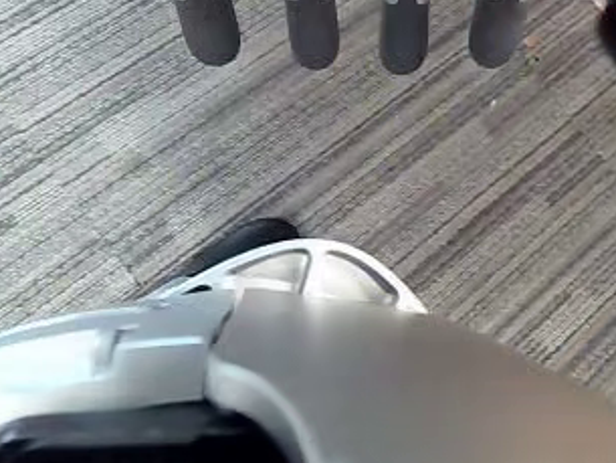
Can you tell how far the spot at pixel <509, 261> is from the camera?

The photo places the spot at pixel <509, 261> at a depth of 25.1 in.

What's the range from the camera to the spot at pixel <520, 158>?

From the lens, the spot at pixel <520, 158> is about 25.5 in away.

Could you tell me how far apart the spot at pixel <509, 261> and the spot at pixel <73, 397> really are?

The spot at pixel <73, 397> lies at a distance from the spot at pixel <509, 261> of about 22.1 in.

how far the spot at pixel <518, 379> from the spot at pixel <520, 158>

Between the spot at pixel <518, 379> and the spot at pixel <520, 158>, the distance is 22.8 in.

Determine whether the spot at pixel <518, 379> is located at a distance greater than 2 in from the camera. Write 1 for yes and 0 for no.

1

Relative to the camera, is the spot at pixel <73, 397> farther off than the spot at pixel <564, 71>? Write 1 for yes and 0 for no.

0

